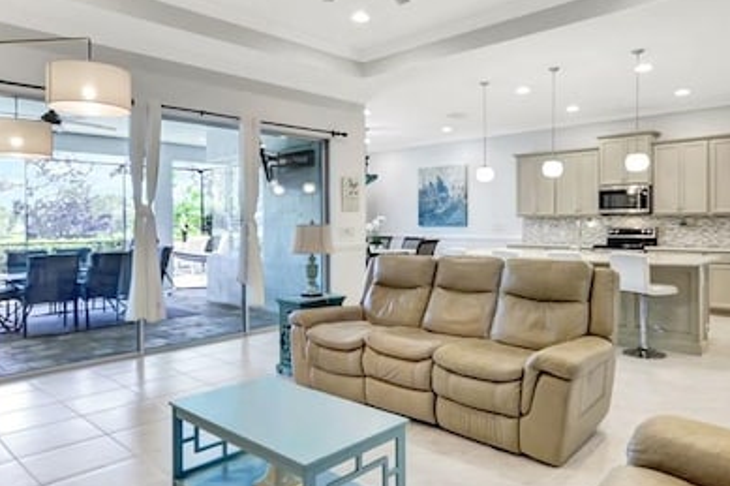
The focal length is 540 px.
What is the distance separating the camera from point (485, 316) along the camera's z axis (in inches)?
142

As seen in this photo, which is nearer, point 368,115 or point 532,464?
point 532,464

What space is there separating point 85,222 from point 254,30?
2.40 meters

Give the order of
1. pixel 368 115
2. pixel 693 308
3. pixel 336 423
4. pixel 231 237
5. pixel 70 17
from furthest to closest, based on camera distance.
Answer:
pixel 368 115
pixel 231 237
pixel 693 308
pixel 70 17
pixel 336 423

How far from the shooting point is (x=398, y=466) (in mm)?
2250

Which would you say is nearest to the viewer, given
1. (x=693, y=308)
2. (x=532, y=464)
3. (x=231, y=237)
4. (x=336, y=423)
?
(x=336, y=423)

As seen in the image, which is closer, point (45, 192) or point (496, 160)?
point (45, 192)

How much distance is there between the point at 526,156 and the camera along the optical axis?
347 inches

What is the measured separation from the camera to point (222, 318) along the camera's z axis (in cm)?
637

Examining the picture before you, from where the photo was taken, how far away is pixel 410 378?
10.9 ft

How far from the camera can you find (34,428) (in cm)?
348

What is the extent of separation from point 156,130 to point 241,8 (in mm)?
1420

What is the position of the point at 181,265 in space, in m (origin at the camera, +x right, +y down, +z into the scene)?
(-2.17, 0.26, 6.58)

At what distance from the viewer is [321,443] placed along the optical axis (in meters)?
2.08

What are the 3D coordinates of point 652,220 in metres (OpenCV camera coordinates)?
(4.21, -0.33, 7.57)

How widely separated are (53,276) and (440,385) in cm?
391

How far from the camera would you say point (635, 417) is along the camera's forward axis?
340 centimetres

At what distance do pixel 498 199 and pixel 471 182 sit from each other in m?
0.67

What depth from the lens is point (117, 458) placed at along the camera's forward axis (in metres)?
3.02

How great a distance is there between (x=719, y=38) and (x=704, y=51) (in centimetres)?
38

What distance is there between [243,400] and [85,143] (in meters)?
3.83

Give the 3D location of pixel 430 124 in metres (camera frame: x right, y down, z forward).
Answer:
(1.09, -1.93, 8.68)

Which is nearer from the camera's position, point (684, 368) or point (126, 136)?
point (684, 368)
